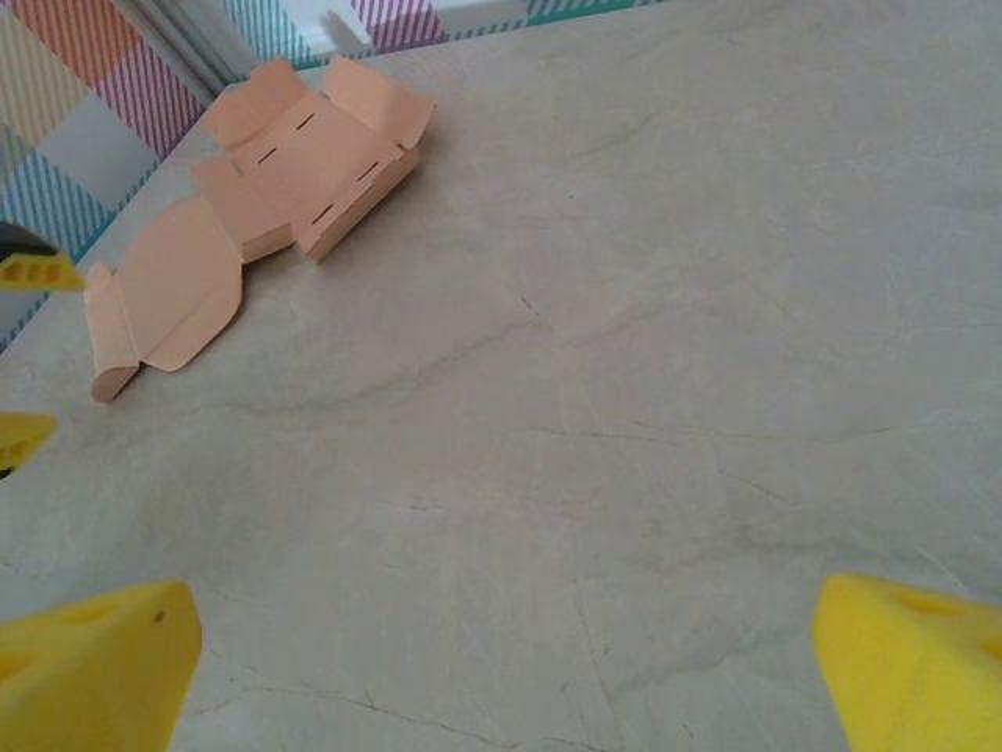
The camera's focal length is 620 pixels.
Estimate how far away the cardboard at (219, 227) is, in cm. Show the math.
True span ≈ 31.1 cm
Edges: (94, 351), (378, 72)
Apparent span = √((378 − 94)² + (351 − 72)²) = 398 px
Depth = focal length × true span / apparent span = 620 × 31.1 / 398 = 48.4 cm
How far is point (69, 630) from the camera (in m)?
0.075
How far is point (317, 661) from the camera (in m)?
0.255
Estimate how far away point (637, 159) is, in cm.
33.8
